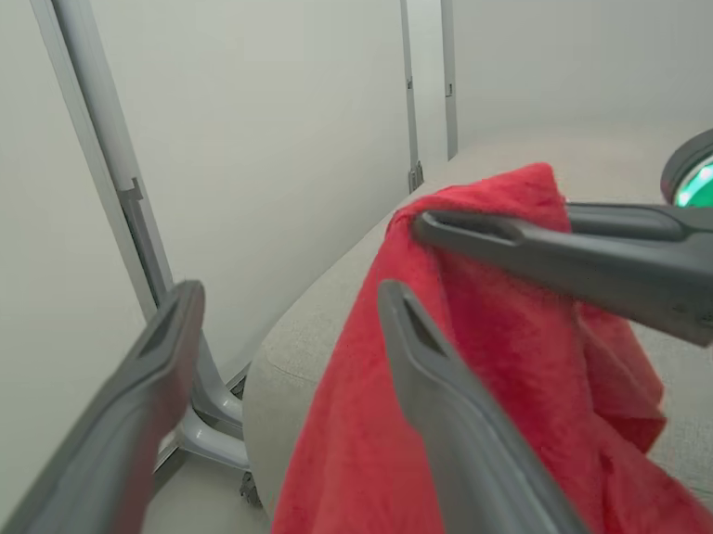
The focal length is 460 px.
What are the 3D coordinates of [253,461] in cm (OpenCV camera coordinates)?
(-11.8, 22.5, 51.7)

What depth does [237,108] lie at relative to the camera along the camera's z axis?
78.7cm

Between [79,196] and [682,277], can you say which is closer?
[682,277]

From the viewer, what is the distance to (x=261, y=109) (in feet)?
2.771

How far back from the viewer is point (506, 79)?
1.262 m

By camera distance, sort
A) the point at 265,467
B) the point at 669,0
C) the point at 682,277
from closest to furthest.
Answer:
1. the point at 682,277
2. the point at 265,467
3. the point at 669,0

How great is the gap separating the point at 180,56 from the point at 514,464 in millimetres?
746

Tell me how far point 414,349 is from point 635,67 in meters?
1.310

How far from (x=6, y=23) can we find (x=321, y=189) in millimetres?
713

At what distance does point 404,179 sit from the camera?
1553 mm

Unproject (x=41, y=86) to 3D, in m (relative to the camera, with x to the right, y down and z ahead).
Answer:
(-0.368, -0.213, 0.484)

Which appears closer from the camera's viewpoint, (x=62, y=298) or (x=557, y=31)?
(x=62, y=298)

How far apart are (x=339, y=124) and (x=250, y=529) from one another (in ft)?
2.889

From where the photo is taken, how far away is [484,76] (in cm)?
128.5

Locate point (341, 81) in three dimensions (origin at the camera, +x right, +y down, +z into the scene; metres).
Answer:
(-0.037, -0.454, 1.096)

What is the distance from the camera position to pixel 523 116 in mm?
1279

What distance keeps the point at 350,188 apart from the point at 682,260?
1116mm

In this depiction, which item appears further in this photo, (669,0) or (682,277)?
(669,0)

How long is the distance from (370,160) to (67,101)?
0.893m

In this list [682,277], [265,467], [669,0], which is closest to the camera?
[682,277]

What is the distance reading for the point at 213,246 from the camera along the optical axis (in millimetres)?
777

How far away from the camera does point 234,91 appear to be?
772 mm

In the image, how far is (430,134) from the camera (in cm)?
148.9
